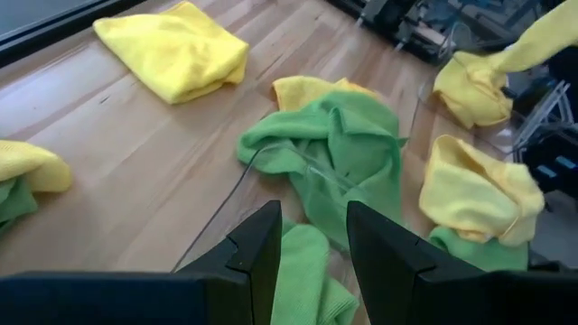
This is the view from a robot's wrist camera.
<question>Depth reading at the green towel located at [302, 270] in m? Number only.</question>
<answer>0.260</answer>
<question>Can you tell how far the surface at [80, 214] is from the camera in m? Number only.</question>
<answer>0.287</answer>
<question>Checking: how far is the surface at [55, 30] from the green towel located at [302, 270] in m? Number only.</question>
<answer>0.428</answer>
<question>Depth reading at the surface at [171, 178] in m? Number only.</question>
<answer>0.338</answer>
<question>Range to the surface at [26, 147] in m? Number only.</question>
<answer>0.256</answer>
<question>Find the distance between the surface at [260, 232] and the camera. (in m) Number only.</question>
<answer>0.077</answer>
